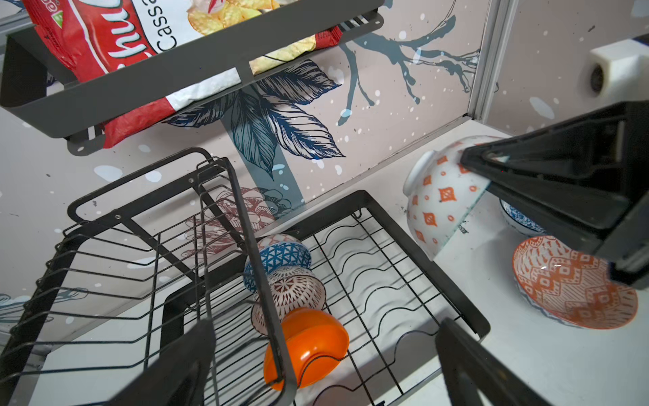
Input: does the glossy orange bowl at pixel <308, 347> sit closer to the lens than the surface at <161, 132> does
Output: Yep
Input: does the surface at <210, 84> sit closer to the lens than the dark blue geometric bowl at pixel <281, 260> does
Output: Yep
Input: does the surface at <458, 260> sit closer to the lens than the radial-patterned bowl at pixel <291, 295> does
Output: Nope
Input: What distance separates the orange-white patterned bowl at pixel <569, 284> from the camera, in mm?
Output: 322 mm
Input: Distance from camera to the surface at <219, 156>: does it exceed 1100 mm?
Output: Nope
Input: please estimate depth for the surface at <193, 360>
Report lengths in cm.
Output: 8.1 cm
